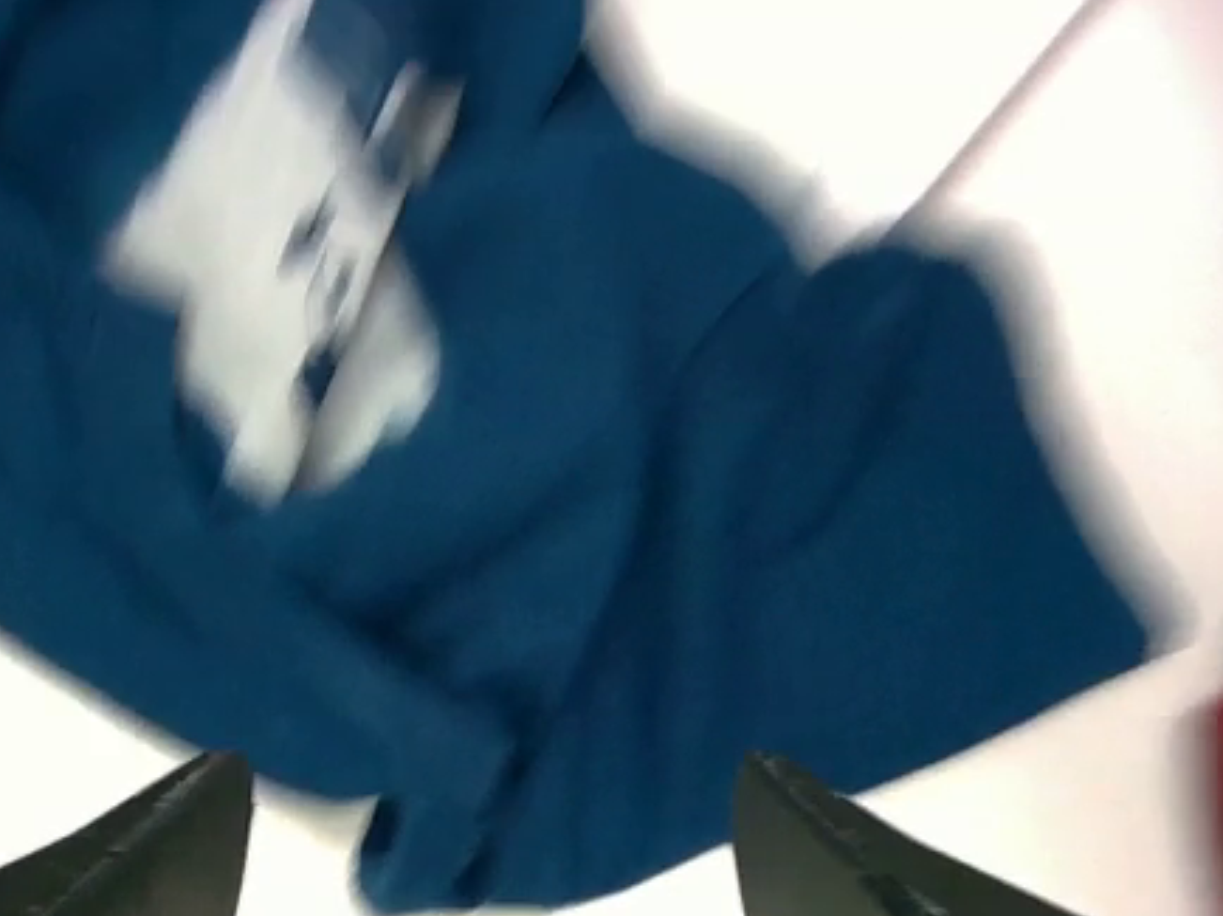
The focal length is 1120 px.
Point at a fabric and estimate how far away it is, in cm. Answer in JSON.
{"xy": [669, 500], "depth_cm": 33.5}
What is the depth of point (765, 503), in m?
0.341
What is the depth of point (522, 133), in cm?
31.4
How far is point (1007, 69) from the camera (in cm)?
34.3
